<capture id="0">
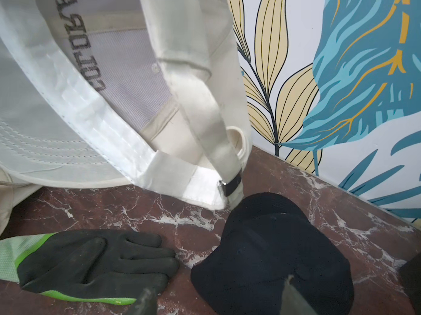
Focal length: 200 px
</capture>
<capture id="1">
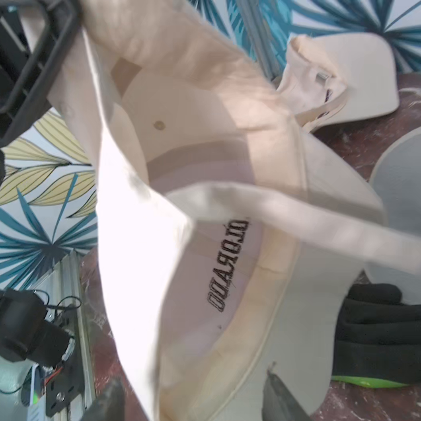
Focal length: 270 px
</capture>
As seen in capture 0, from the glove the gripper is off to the right.
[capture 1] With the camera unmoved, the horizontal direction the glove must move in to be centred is left.
